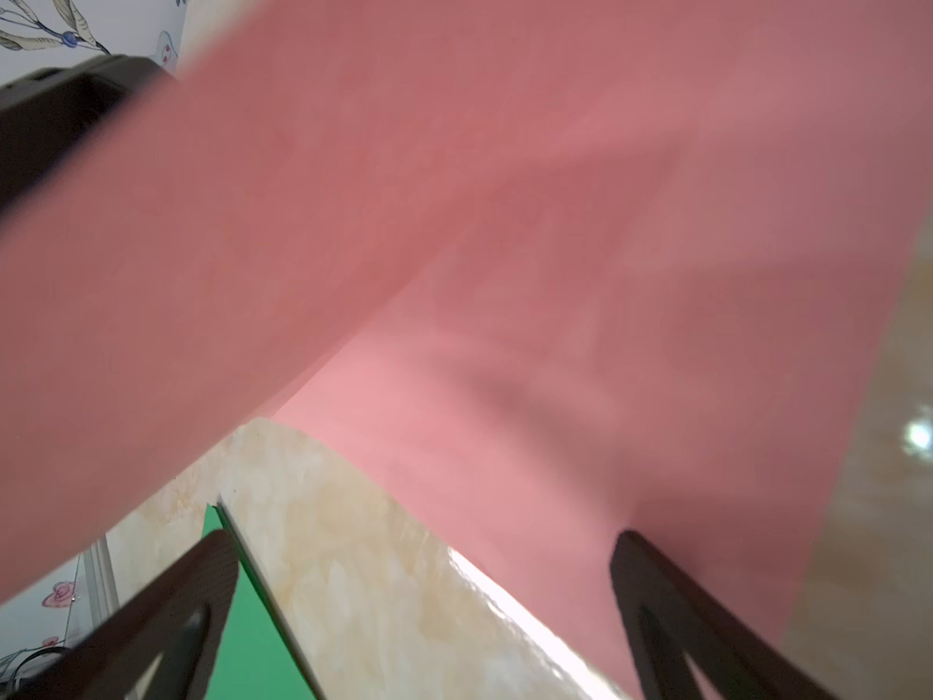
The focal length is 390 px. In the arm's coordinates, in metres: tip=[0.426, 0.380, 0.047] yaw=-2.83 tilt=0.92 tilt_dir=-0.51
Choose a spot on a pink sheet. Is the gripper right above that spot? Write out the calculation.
Pink sheet: pixel (555, 382)
Where the gripper would land: (496, 529)
Offset right in the picture ≈ 0.021 m
Offset up in the picture ≈ 0.042 m
Picture right, in the arm's axes = (cos(yaw), sin(yaw)) = (cos(-2.83), sin(-2.83)) = (-0.952, -0.307)
Picture up, in the arm's axes = (-sin(yaw), cos(yaw)) = (0.307, -0.952)
Move = offset right × picture right + offset up × picture up = 0.021 × (-0.952, -0.307) + 0.042 × (0.307, -0.952) = (-0.007, -0.046) m
Target = tip + move = (0.426, 0.380) + (-0.007, -0.046) = (0.419, 0.334) m
Length of the move = √((-0.007)² + (-0.046)²) = 0.047 m
Lined up (within 0.02 m)? 0.047 ≥ 0.02, so no
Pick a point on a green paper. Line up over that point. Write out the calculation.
Green paper: pixel (256, 667)
Where the gripper would land: (496, 529)
Offset right in the picture ≈ -0.146 m
Offset up in the picture ≈ -0.090 m
Picture right, in the arm's axes = (cos(yaw), sin(yaw)) = (cos(-2.83), sin(-2.83)) = (-0.952, -0.307)
Picture up, in the arm's axes = (-sin(yaw), cos(yaw)) = (0.307, -0.952)
Move = offset right × picture right + offset up × picture up = -0.146 × (-0.952, -0.307) + (-0.090) × (0.307, -0.952) = (0.111, 0.131) m
Target = tip + move = (0.426, 0.380) + (0.111, 0.131) = (0.537, 0.511) m
Length of the move = √(0.111² + 0.131²) = 0.172 m
Lined up already (within 0.02 m)? 0.172 ≥ 0.02, so no
